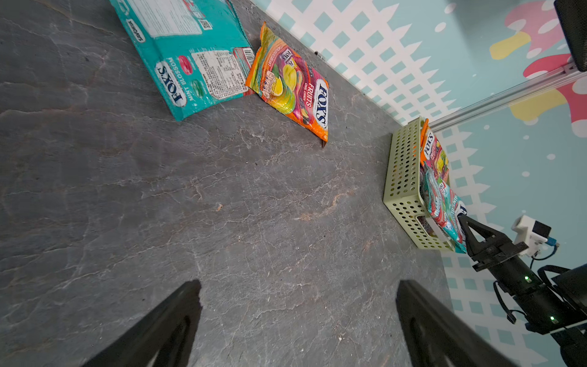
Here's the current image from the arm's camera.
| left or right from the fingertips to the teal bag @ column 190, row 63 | left |
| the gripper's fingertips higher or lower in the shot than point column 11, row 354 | higher |
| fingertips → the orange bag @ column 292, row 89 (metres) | 0.295 |
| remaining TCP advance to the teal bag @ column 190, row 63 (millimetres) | 186 |
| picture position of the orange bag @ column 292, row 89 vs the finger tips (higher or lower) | higher |
